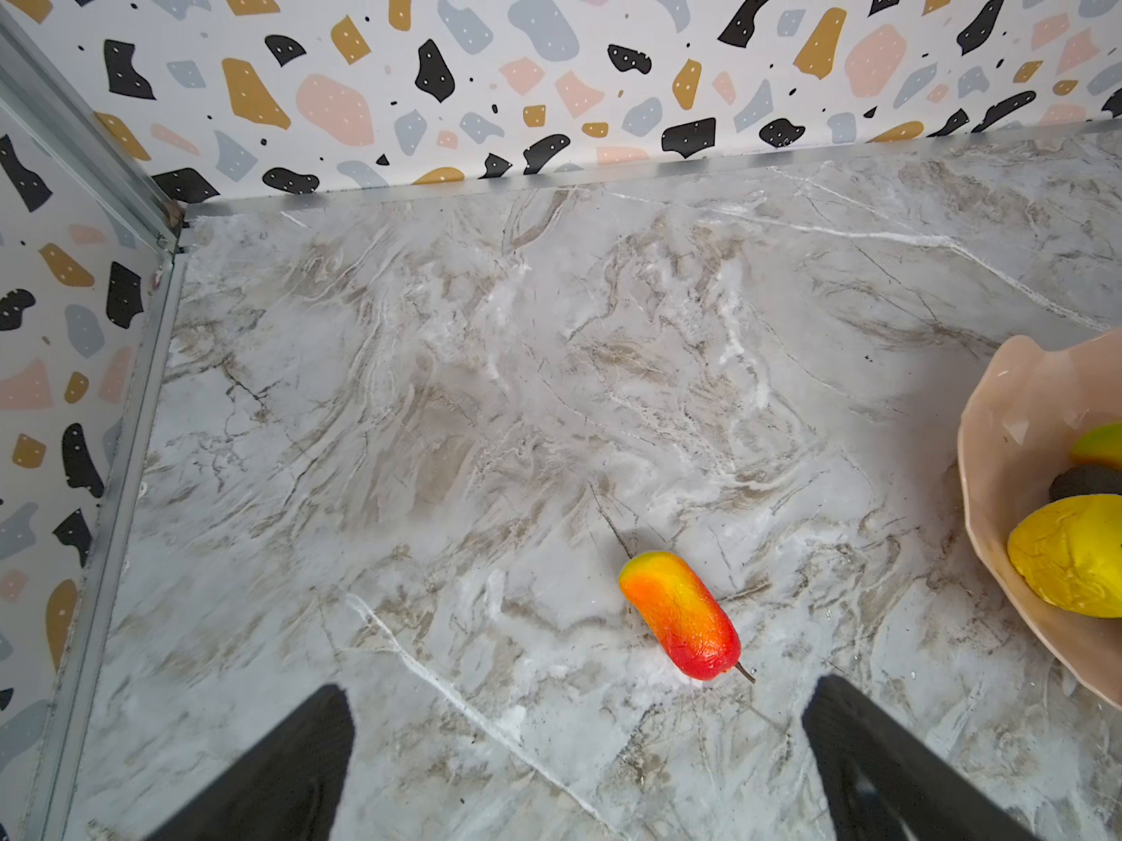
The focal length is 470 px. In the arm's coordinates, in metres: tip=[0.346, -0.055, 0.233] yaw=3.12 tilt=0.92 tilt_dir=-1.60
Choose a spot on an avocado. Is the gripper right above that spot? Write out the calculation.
Avocado: pixel (1085, 480)
Going straight down, the gripper lands at: (570, 693)
Offset right in the picture ≈ 0.343 m
Offset up in the picture ≈ 0.117 m
Picture right, in the arm's axes = (cos(yaw), sin(yaw)) = (cos(3.12), sin(3.12)) = (-1.000, 0.022)
Picture up, in the arm's axes = (-sin(yaw), cos(yaw)) = (-0.022, -1.000)
Move = offset right × picture right + offset up × picture up = 0.343 × (-1.000, 0.022) + 0.117 × (-0.022, -1.000) = (-0.346, -0.109) m
Target = tip + move = (0.346, -0.055) + (-0.346, -0.109) = (0.000, -0.164) m
Length of the move = √((-0.346)² + (-0.109)²) = 0.363 m
Lined up (within 0.02 m)? 0.363 ≥ 0.02, so no
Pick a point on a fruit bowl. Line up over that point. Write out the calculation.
Fruit bowl: pixel (1047, 395)
Going straight down, the gripper lands at: (570, 693)
Offset right in the picture ≈ 0.343 m
Offset up in the picture ≈ 0.177 m
Picture right, in the arm's axes = (cos(yaw), sin(yaw)) = (cos(3.12), sin(3.12)) = (-1.000, 0.022)
Picture up, in the arm's axes = (-sin(yaw), cos(yaw)) = (-0.022, -1.000)
Move = offset right × picture right + offset up × picture up = 0.343 × (-1.000, 0.022) + 0.177 × (-0.022, -1.000) = (-0.347, -0.169) m
Target = tip + move = (0.346, -0.055) + (-0.347, -0.169) = (-0.001, -0.224) m
Length of the move = √((-0.347)² + (-0.169)²) = 0.386 m
Lined up to begin with (within 0.02 m)? 0.386 ≥ 0.02, so no
